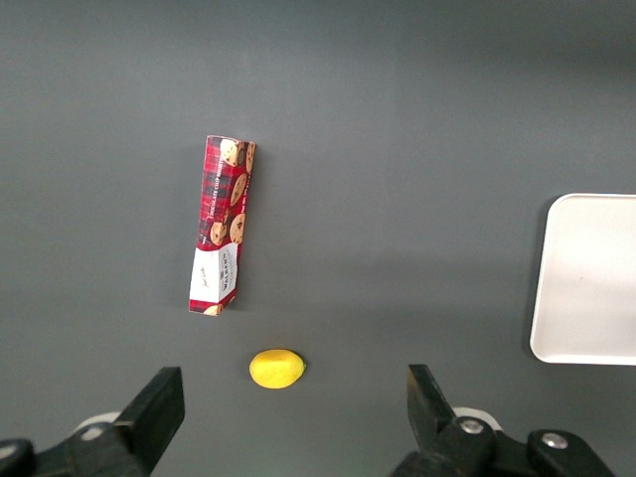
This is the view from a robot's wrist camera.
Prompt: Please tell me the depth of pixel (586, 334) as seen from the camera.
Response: In this image, the depth of pixel (586, 334) is roughly 58.7 centimeters.

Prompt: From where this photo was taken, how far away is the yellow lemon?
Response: From the lens, the yellow lemon is about 56.0 centimeters away.

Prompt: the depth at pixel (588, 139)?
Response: The camera's distance to pixel (588, 139) comes out to 53.7 centimeters.

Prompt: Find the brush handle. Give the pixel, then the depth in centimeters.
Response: I can't see the brush handle here.

